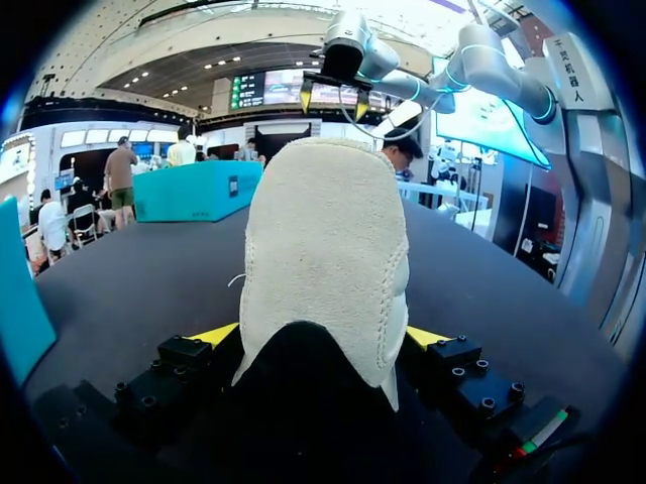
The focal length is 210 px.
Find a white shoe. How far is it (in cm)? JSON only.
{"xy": [326, 249], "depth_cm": 6.3}
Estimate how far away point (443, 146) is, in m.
2.37
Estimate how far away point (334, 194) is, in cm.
6.6
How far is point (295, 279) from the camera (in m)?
0.06
